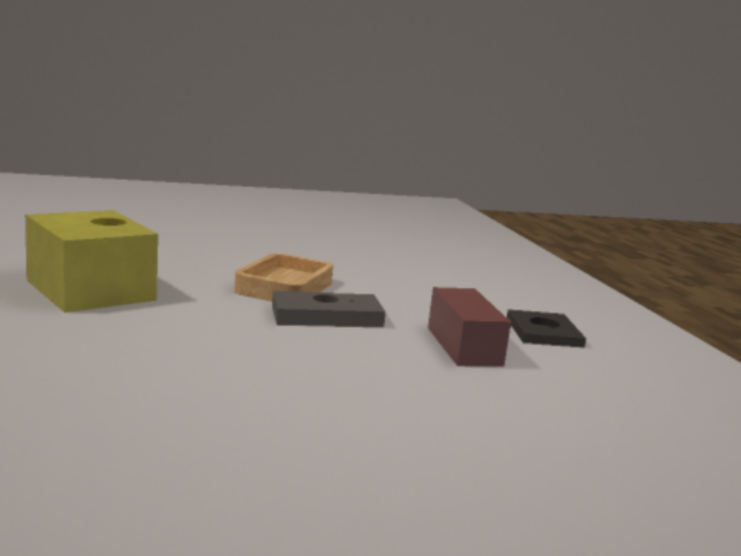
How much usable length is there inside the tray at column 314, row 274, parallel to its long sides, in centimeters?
Around 8.4 cm.
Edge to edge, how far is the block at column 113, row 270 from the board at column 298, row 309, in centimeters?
Around 10.3 cm.
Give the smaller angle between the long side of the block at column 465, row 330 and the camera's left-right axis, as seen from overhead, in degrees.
Around 78°.
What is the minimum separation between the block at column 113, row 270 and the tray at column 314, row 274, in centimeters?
Around 7.6 cm.
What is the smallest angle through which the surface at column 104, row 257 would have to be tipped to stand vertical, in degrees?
Around 0°.
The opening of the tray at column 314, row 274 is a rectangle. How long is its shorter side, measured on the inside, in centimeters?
Around 5.8 cm.
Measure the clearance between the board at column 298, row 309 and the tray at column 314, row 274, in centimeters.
Around 0.6 cm.
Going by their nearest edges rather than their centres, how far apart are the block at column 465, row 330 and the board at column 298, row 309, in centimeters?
Around 4.1 cm.
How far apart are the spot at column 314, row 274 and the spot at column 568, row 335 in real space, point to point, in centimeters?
Around 24.6 cm.
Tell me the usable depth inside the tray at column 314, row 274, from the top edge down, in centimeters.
Around 1.3 cm.
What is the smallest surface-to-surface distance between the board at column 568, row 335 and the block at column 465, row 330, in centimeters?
Around 3.8 cm.
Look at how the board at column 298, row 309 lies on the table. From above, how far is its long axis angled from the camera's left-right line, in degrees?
Around 12°.
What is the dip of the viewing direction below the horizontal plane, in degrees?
Around 16°.
